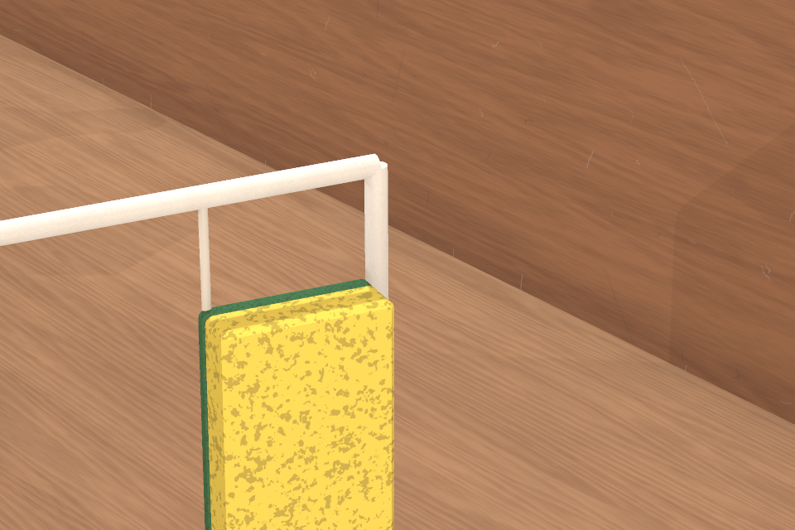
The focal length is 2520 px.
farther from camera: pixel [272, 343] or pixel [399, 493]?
pixel [399, 493]
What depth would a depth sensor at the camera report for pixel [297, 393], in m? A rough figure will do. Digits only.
0.94
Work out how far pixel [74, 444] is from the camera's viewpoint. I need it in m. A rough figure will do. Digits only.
1.17
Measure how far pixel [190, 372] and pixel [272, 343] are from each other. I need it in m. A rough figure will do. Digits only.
0.32
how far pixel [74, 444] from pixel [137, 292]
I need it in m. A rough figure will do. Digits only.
0.17
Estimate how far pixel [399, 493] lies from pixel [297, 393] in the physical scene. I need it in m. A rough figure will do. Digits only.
0.20
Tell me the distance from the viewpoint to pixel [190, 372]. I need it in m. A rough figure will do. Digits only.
1.24
